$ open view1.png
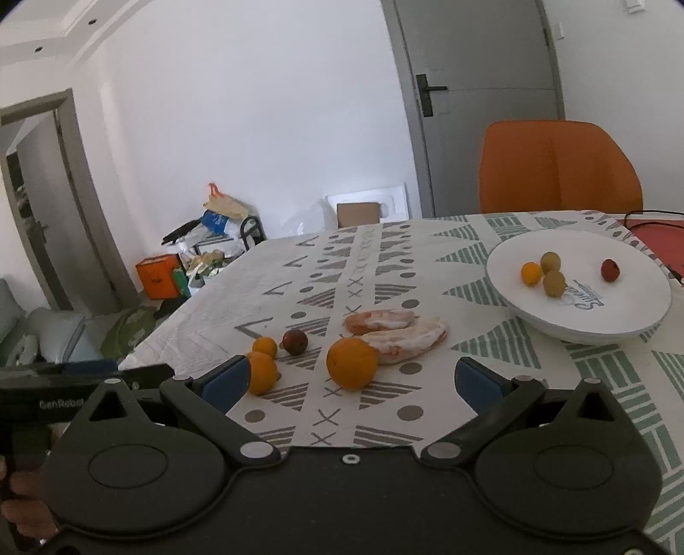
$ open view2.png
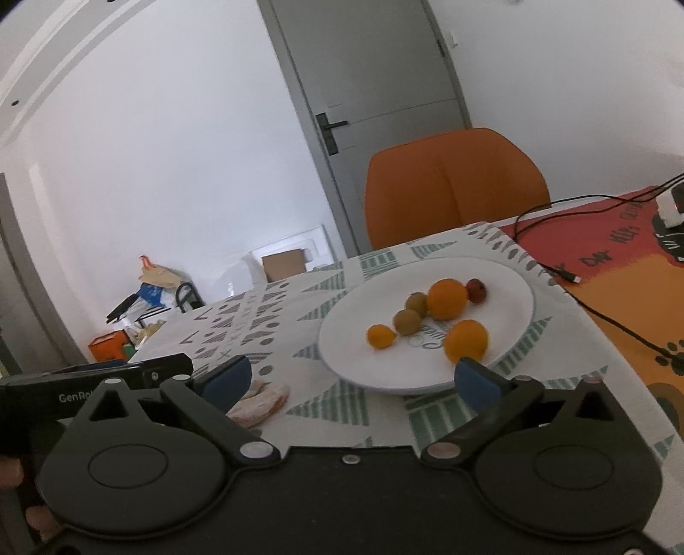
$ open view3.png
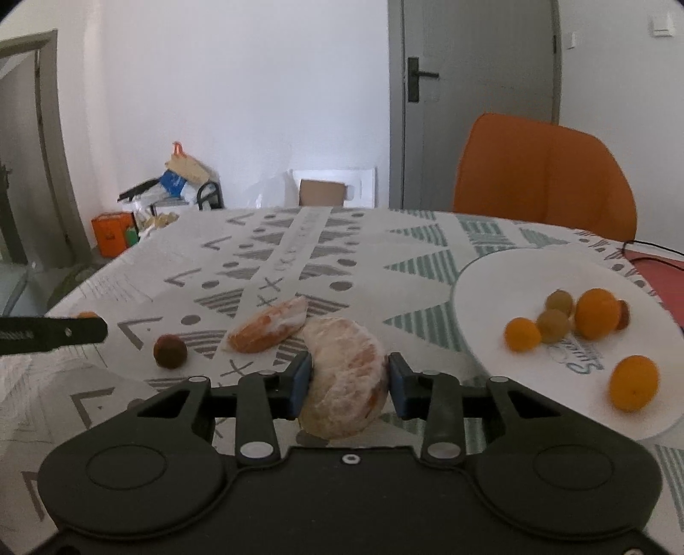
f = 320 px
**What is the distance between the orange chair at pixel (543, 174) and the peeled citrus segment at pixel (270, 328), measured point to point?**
2.3 feet

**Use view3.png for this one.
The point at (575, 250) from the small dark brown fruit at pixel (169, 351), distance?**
1.5 feet

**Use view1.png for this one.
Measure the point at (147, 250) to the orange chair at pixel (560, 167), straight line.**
9.4 feet

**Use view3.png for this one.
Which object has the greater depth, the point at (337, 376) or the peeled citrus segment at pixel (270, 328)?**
the peeled citrus segment at pixel (270, 328)

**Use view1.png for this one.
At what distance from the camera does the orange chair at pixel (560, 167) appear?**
2.2 feet

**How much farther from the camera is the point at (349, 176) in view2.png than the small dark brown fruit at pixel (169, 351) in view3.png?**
4.8 feet

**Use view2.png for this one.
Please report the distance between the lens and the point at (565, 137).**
2.7 feet

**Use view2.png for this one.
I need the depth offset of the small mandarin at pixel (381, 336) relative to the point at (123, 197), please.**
-4.5 feet

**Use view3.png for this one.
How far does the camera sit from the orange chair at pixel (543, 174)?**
2.0 feet

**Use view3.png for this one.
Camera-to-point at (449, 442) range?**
0.2 feet

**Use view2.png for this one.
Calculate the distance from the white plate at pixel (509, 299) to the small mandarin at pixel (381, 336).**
0.4 feet

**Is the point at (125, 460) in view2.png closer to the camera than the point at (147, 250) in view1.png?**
yes

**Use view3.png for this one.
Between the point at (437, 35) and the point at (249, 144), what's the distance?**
3.9 feet

